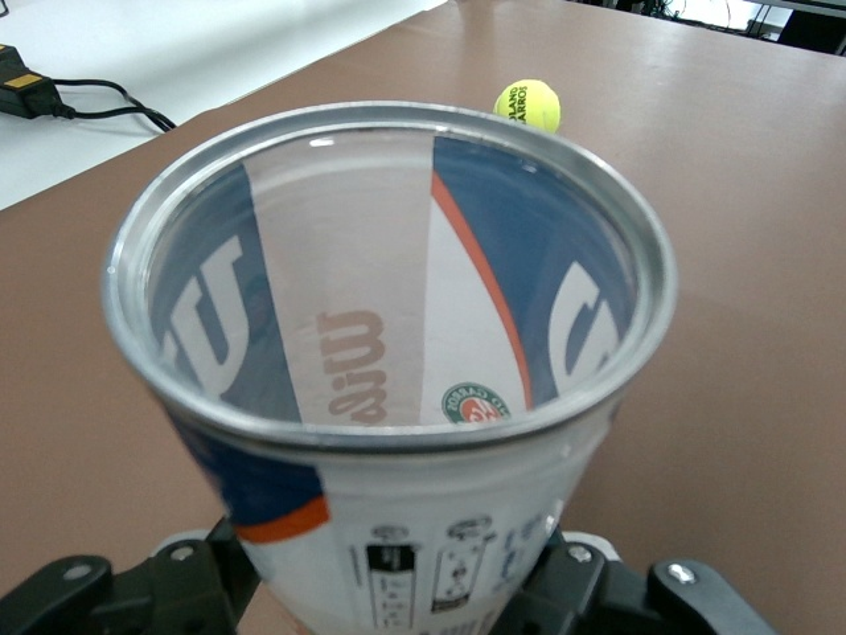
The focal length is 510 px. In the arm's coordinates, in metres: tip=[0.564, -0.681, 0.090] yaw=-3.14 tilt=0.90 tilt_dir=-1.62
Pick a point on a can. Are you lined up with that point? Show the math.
Can: pixel (398, 304)
Spot straight below the gripper: (392, 611)
Error right in the picture ≈ -0.001 m
Error up in the picture ≈ 0.041 m
Picture right, in the arm's axes = (cos(yaw), sin(yaw)) = (cos(-3.14), sin(-3.14)) = (-1.000, -0.002)
Picture up, in the arm's axes = (-sin(yaw), cos(yaw)) = (0.002, -1.000)
Move = error right × picture right + error up × picture up = -0.001 × (-1.000, -0.002) + 0.041 × (0.002, -1.000) = (0.001, -0.041) m
New position = tip + move = (0.564, -0.681) + (0.001, -0.041) = (0.565, -0.722) m
Distance to move = √(0.001² + (-0.041)²) = 0.041 m
Lined up (within 0.02 m)? 0.041 ≥ 0.02, so no
